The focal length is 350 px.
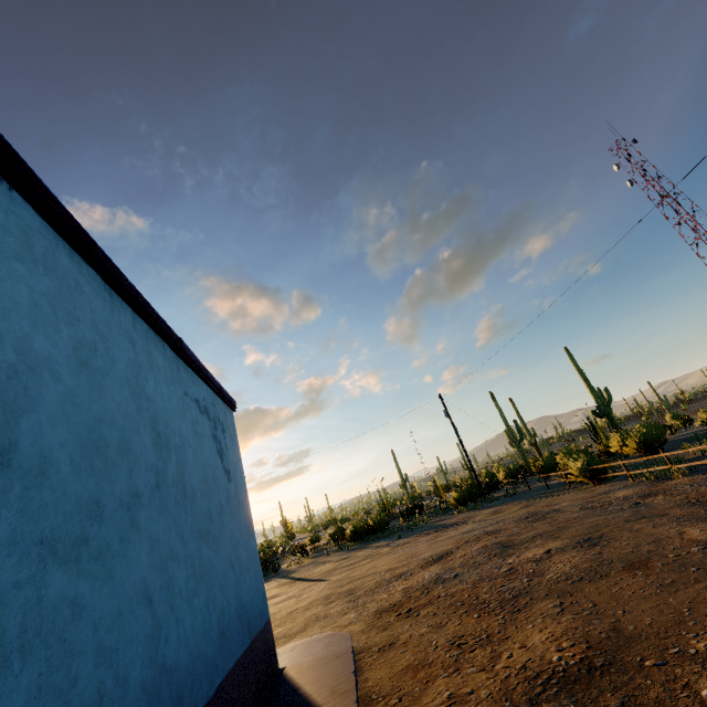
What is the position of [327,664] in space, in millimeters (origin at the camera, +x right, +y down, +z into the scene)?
(-410, 4914, 5586)

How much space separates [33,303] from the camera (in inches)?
100.0

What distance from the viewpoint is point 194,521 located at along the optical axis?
4289mm

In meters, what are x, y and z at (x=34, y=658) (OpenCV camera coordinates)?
(-1.64, 1.57, 1.82)

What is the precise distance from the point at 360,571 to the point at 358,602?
5033 millimetres

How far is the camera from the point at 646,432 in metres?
21.6

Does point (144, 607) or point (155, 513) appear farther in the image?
point (155, 513)

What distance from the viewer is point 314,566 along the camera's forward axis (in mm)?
21359

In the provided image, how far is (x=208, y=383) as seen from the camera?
6.45 m

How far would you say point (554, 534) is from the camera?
29.5 feet

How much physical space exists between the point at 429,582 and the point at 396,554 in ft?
23.8

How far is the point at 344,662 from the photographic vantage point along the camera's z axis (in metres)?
5.44

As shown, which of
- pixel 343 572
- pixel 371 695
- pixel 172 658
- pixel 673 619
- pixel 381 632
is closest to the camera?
pixel 172 658

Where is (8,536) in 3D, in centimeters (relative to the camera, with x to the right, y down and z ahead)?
(-182, 96, 186)

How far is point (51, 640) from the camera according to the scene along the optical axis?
1945mm

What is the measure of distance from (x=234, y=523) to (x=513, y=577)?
17.1ft

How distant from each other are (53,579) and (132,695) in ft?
3.70

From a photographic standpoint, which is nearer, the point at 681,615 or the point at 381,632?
the point at 681,615

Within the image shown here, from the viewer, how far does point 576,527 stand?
8969 mm

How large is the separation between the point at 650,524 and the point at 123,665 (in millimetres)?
9050

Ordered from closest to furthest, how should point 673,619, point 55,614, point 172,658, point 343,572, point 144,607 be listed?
point 55,614 → point 144,607 → point 172,658 → point 673,619 → point 343,572

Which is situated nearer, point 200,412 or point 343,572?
point 200,412

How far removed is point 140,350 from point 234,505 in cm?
340
